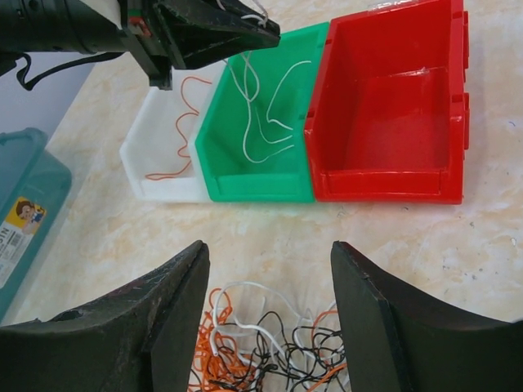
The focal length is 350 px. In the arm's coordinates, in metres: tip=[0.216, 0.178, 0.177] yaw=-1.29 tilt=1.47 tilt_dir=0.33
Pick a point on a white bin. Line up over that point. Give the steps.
White bin: pixel (154, 142)
Going straight down, the gripper lands at: (371, 333)
Offset right in the image ≈ -0.226 m
Offset up in the image ≈ 0.245 m
Image right, in the arm's axes = (cos(yaw), sin(yaw)) = (cos(-1.29), sin(-1.29)) = (0.277, -0.961)
Image up, in the arm's axes = (-sin(yaw), cos(yaw)) = (0.961, 0.277)
Move = offset right × image right + offset up × image up = -0.226 × (0.277, -0.961) + 0.245 × (0.961, 0.277) = (0.173, 0.285) m
New position = tip + move = (0.216, 0.178) + (0.173, 0.285) = (0.389, 0.463) m
Length of the move = √(0.173² + 0.285²) = 0.333 m
Already lined up (within 0.02 m)? 0.333 ≥ 0.02, so no
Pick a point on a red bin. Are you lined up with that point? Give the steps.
Red bin: pixel (387, 113)
Going straight down, the gripper lands at: (371, 333)
Offset right in the image ≈ 0.051 m
Offset up in the image ≈ 0.210 m
Image right, in the arm's axes = (cos(yaw), sin(yaw)) = (cos(-1.29), sin(-1.29)) = (0.277, -0.961)
Image up, in the arm's axes = (-sin(yaw), cos(yaw)) = (0.961, 0.277)
Move = offset right × image right + offset up × image up = 0.051 × (0.277, -0.961) + 0.210 × (0.961, 0.277) = (0.216, 0.009) m
New position = tip + move = (0.216, 0.178) + (0.216, 0.009) = (0.432, 0.187) m
Length of the move = √(0.216² + 0.009²) = 0.216 m
Lined up (within 0.02 m)? 0.216 ≥ 0.02, so no
